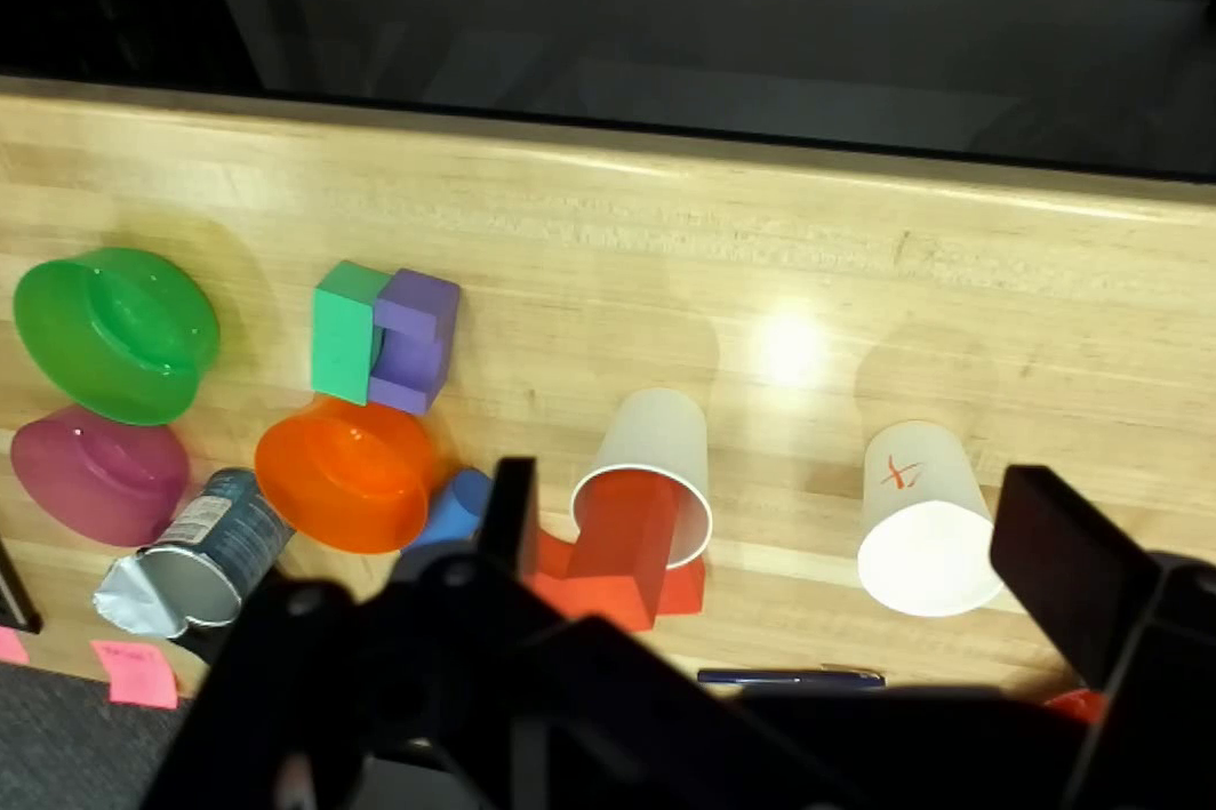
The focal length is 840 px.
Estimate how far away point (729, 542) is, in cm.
58.0
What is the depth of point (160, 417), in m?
0.547
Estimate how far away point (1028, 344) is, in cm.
45.7
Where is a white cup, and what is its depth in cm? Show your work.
Pixel: (927, 574)
Opposite edges: (905, 422), (936, 616)
Apparent size = sqrt((936 - 905)**2 + (616 - 422)**2) = 196 px
Physical size ~ 11.1 cm
Distance from the camera = focal length * physical size / apparent size = 840 * 11.1 / 196 = 47.6 cm
